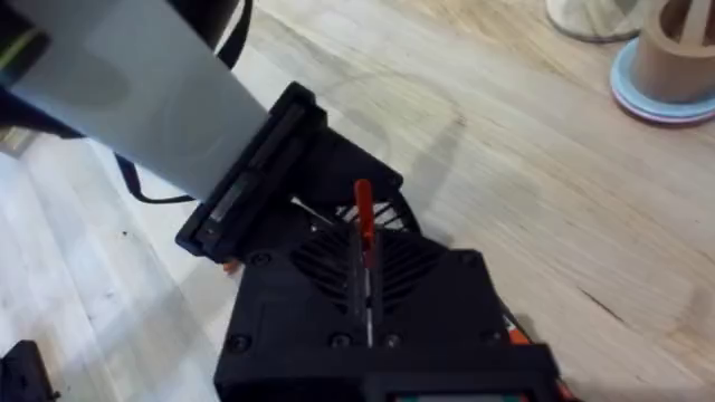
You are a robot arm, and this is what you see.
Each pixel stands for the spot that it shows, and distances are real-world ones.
Q: What is the Euclidean distance between the spot at (247, 230) and the spot at (407, 171)? No need to be exact.
A: approx. 18 centimeters
Q: What is the Euclidean distance between the spot at (148, 115) and the spot at (440, 192)? No need to be exact.
A: approx. 23 centimeters
Q: What is the Euclidean distance between the spot at (213, 300) and the spot at (107, 82)? No need to be exact.
A: approx. 26 centimeters
Q: Can you tell me which is farther away, the spot at (148, 115) or the spot at (407, 171)?
A: the spot at (407, 171)
